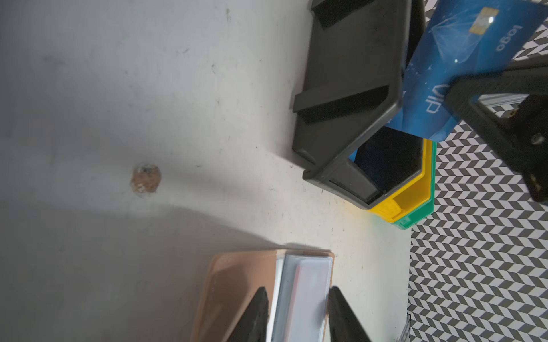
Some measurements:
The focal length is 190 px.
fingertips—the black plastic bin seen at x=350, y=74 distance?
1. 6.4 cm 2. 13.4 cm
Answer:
2
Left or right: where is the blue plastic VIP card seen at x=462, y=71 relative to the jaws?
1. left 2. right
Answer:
2
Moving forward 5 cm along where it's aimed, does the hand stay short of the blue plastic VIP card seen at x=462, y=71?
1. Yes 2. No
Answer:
1
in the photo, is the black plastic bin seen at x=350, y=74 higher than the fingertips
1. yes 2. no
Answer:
1
